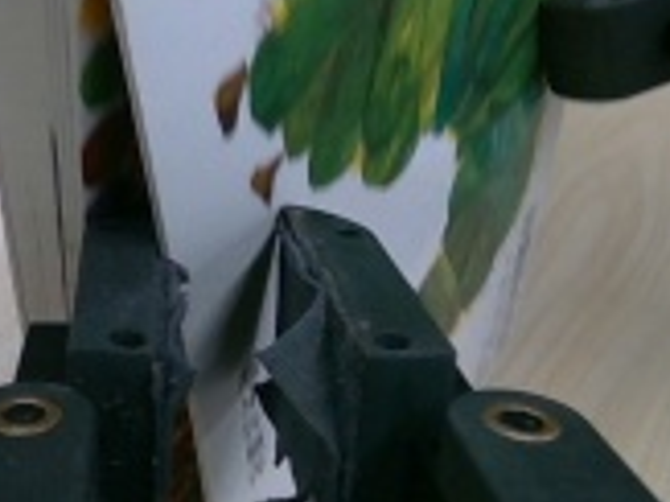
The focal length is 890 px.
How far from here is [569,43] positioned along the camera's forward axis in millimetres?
171

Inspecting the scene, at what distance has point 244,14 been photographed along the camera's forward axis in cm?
9.1

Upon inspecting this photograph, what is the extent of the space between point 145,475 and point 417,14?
78 millimetres

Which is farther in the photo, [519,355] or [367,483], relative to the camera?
[519,355]

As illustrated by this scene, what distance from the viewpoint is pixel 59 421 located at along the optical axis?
0.066 m

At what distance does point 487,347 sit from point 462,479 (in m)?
0.172

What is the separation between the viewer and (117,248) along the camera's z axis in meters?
0.092

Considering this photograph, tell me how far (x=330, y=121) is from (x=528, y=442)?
2.24 inches

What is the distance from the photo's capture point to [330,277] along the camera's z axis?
0.091 meters

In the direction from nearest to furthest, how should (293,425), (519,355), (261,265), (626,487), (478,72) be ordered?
1. (626,487)
2. (293,425)
3. (261,265)
4. (478,72)
5. (519,355)

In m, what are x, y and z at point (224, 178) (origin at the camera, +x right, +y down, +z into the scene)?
(-0.012, -0.008, 0.097)

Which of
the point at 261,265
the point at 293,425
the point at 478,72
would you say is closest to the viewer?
the point at 293,425

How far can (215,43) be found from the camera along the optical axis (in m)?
0.089

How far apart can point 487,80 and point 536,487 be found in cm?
11.5

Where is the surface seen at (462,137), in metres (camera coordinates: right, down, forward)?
(0.022, -0.021, 0.170)

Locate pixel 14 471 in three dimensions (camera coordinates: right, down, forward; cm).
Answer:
(-2.2, 1.6, 6.0)

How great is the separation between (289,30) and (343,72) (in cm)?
1.7

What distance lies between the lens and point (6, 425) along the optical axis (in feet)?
0.212

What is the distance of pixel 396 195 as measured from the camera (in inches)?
6.02

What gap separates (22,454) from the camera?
61mm

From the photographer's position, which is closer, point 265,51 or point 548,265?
point 265,51

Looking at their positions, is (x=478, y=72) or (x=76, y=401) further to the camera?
(x=478, y=72)
